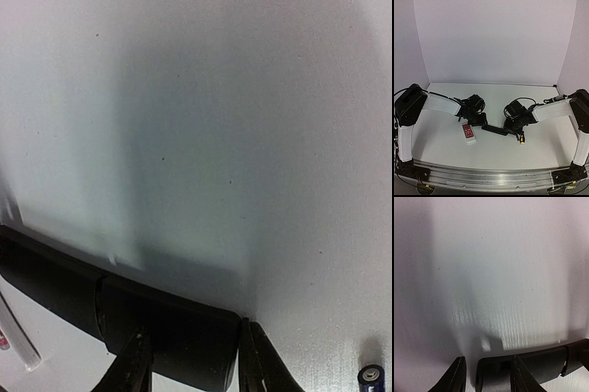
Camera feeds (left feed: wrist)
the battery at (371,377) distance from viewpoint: 2.8 inches
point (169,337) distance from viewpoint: 3.7 inches
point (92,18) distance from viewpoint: 3.7 inches
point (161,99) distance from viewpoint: 3.5 inches
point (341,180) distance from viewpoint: 2.8 inches
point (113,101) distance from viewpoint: 3.8 inches
